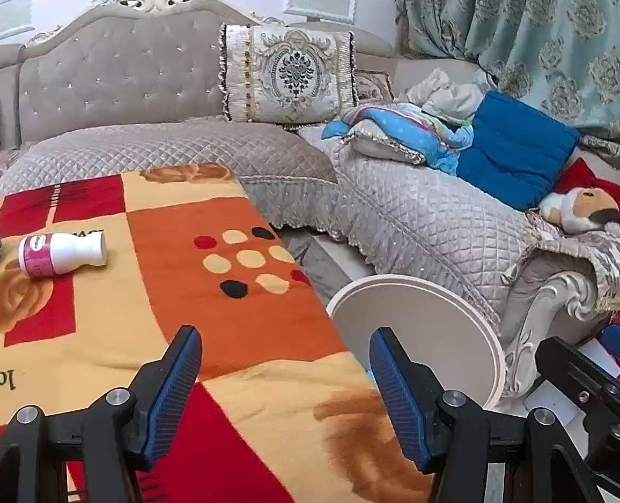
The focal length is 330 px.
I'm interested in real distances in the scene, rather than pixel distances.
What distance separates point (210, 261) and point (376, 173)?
35.08 inches

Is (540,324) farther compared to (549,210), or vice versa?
(549,210)

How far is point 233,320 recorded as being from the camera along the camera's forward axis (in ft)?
0.98

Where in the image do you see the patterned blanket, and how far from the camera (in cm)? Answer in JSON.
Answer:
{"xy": [86, 365], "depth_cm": 22.4}

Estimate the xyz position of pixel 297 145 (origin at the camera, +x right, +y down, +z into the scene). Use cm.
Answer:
(-4.6, -41.7, 125.9)

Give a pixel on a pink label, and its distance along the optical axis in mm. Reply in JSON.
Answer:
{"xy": [40, 256], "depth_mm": 276}

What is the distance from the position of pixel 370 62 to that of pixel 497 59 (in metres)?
0.82

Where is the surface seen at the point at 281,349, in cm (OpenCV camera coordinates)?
(-2.4, 8.5, 27.8)

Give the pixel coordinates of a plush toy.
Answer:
[585, 210]

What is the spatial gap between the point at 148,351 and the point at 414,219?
83.9cm

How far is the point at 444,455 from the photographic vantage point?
0.205 feet

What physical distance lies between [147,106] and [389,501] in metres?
1.68

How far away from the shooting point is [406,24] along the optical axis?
178.1 centimetres

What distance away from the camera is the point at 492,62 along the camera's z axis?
1.28m

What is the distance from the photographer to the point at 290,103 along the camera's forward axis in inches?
58.67

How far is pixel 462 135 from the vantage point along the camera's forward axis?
1149 millimetres

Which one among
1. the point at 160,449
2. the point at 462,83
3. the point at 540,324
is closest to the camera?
the point at 160,449

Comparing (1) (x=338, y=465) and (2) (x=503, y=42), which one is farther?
(2) (x=503, y=42)

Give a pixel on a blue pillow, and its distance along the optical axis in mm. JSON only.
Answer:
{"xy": [515, 156], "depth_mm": 983}

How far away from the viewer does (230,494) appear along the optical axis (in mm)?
165

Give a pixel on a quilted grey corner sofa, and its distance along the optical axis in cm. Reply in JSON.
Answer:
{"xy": [424, 220], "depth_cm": 90.7}

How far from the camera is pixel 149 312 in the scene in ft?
0.95
